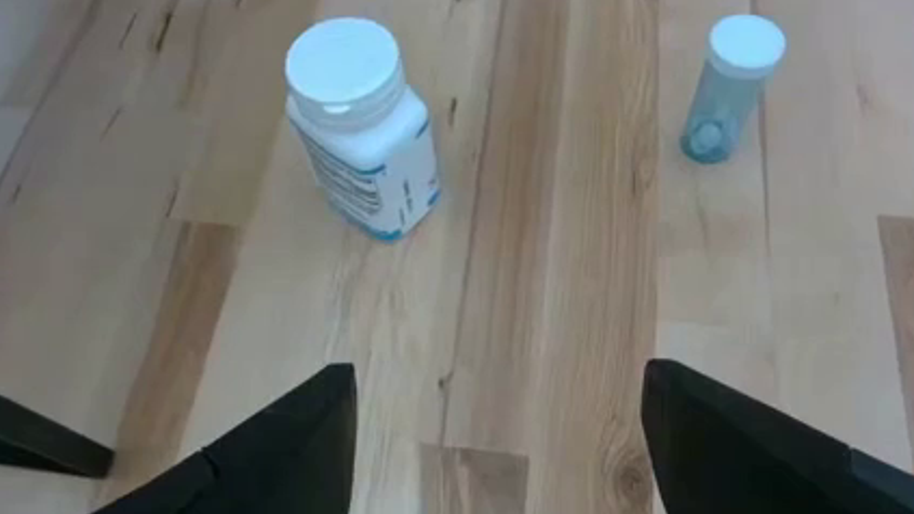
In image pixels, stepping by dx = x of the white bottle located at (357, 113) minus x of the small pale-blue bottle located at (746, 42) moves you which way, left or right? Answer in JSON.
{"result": "left"}

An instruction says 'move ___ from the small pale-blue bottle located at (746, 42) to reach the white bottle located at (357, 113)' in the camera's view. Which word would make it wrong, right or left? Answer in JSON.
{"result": "right"}

